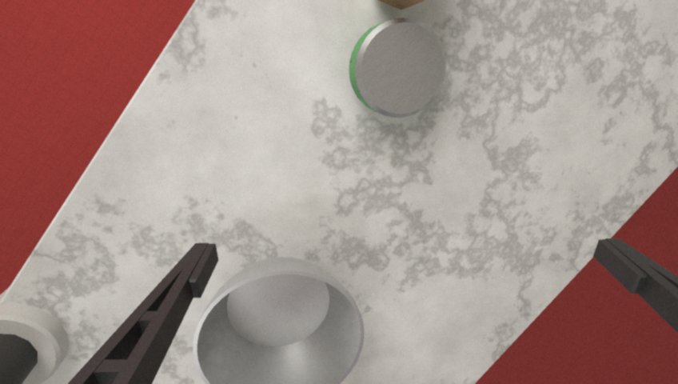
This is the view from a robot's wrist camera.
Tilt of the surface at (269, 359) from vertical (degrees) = 25
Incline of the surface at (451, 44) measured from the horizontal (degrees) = 0
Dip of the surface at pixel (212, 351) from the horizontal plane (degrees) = 74
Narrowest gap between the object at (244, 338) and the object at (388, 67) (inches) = 6.2
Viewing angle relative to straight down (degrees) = 22
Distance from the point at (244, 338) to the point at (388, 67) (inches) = 12.9
